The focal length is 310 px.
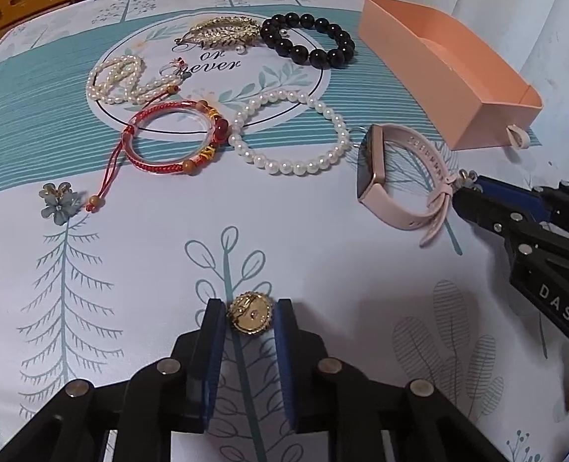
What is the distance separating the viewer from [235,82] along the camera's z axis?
20.3 cm

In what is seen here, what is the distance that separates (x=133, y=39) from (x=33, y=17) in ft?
2.762

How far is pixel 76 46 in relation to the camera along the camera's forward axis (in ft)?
0.731

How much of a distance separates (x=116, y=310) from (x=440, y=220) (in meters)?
0.168

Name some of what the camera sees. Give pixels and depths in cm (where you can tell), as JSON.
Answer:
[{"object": "blue flower clip", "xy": [59, 202], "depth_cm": 13.1}, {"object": "white pearl bracelet", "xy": [290, 139]}, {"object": "pearl strand", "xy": [120, 79]}, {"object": "red cord bracelet", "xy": [174, 138]}, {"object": "black bead bracelet", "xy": [308, 38]}, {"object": "gold leaf brooch", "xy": [226, 30], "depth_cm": 24.0}]

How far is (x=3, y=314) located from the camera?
0.107 metres

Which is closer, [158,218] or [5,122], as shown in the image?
[158,218]

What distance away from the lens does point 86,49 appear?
0.220 meters

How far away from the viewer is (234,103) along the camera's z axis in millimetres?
191

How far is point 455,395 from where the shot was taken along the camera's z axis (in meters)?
0.121

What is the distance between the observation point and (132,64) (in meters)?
0.205

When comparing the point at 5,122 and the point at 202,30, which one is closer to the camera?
the point at 5,122

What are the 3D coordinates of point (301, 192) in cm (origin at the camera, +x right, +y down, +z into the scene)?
(0.9, -2.0, 16.3)

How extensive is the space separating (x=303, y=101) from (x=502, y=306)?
0.187m

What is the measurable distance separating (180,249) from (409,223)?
118 mm

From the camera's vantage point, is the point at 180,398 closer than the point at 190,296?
Yes

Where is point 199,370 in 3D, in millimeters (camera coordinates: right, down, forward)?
(-22, 38, 75)

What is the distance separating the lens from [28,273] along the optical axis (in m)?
0.120
